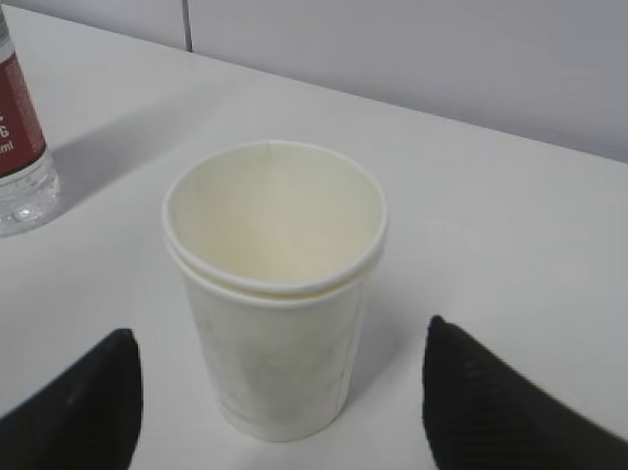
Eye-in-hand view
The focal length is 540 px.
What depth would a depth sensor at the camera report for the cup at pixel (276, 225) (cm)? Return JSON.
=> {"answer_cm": 21.7}
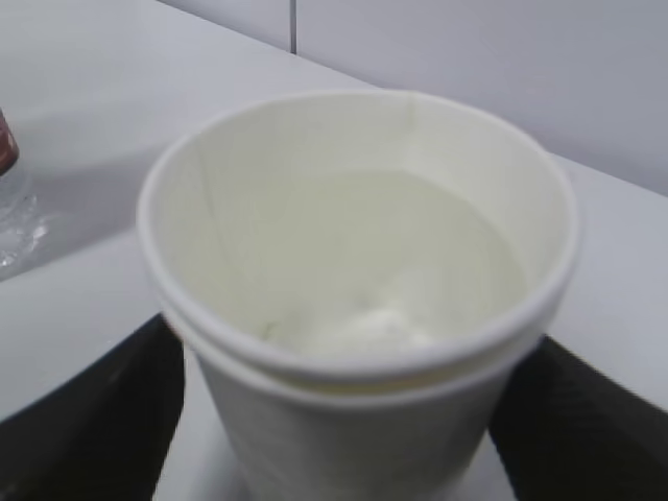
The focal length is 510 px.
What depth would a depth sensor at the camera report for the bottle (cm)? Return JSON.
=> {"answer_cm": 20.8}
